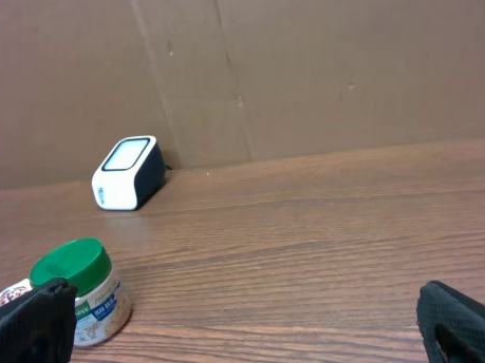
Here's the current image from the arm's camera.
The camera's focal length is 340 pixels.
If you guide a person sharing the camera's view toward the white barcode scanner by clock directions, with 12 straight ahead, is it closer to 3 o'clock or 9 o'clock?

9 o'clock

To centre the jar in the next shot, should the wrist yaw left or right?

left

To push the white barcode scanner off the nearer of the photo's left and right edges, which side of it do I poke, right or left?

right

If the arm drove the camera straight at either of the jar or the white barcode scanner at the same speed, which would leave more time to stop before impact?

the white barcode scanner

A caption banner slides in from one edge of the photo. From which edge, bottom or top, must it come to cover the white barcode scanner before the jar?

top

